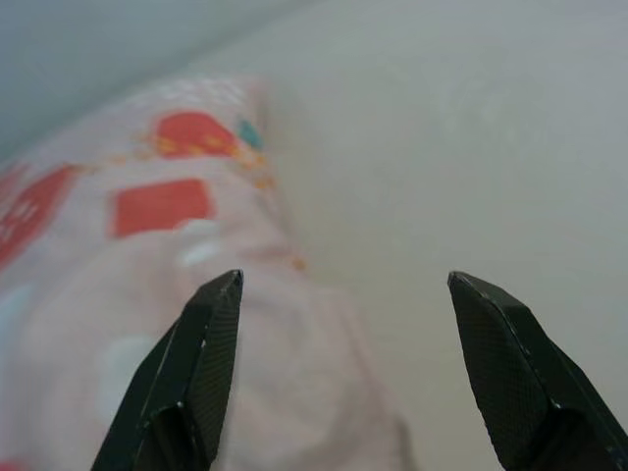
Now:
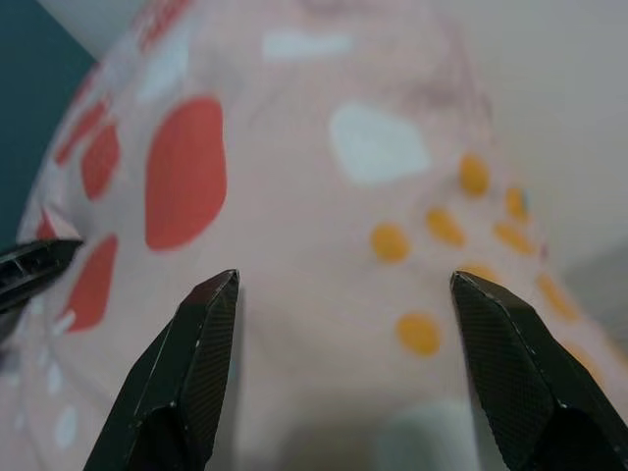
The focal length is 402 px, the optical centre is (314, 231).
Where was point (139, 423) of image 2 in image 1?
on the gripper
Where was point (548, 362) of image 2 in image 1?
on the gripper
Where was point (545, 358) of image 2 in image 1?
on the gripper
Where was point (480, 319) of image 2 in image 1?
on the gripper
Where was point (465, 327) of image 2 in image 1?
on the gripper
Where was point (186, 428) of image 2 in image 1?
on the gripper
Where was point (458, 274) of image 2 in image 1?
on the gripper
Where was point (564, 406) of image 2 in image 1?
on the gripper
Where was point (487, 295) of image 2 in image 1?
on the gripper
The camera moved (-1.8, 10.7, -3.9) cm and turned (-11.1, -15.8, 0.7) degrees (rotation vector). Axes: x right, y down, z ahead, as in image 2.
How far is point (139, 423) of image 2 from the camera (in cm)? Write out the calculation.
Same point in image 1: it moves with the camera, so can't triangulate
Depth ≈ 6.4 cm
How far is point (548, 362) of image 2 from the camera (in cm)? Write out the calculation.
Same point in image 1: it moves with the camera, so can't triangulate
Depth ≈ 7.4 cm
